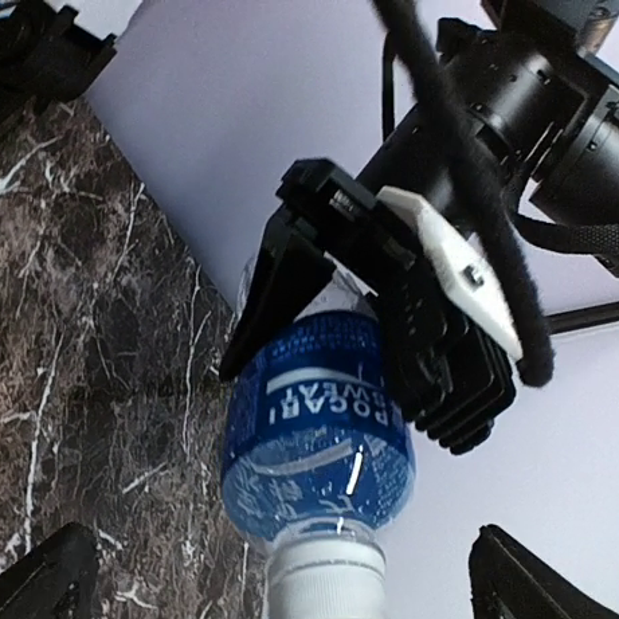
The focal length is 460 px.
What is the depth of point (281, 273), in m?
0.168
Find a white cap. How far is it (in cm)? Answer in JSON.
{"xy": [325, 580], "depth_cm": 9.4}
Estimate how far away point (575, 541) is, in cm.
56.8
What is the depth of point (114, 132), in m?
0.565
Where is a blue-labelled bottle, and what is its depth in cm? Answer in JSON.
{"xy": [318, 453], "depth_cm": 11.9}
